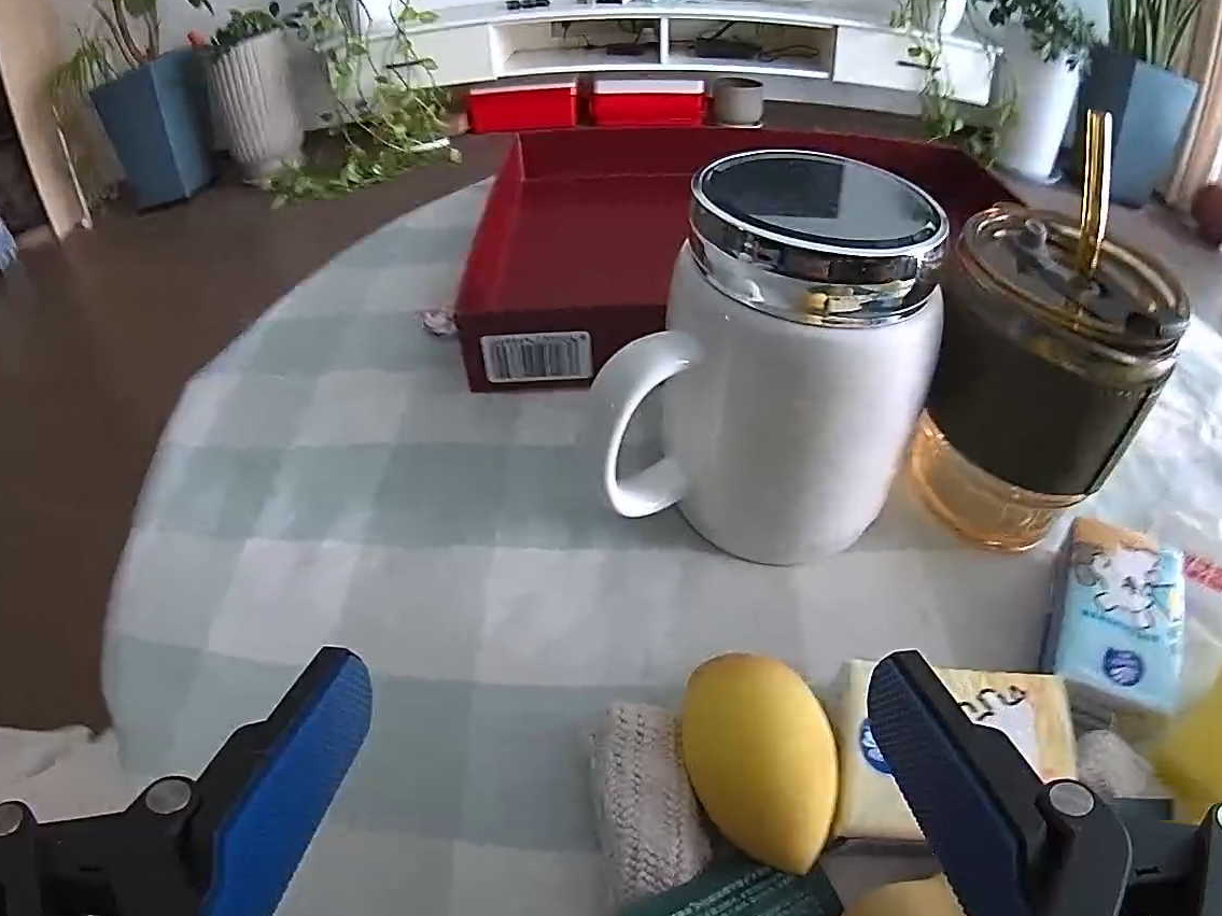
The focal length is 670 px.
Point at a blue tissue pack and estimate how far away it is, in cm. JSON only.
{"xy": [1120, 619], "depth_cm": 16.1}
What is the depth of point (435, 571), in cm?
19.8
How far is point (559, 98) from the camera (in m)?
1.755
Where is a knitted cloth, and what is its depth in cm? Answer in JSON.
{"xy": [644, 802], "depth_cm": 14.8}
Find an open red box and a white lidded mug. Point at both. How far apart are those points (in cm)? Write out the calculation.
Open red box: pixel (579, 238), depth ≈ 35.2 cm
White lidded mug: pixel (795, 389), depth ≈ 16.4 cm
Gap in the image plane ≈ 12.8 cm
Depth gap = 35.2 - 16.4 = 18.8 cm
Straight-line distance = √(gap in the image plane² + depth gap²) = √(12.8² + 18.8²) = 22.7 cm
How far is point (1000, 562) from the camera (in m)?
0.193
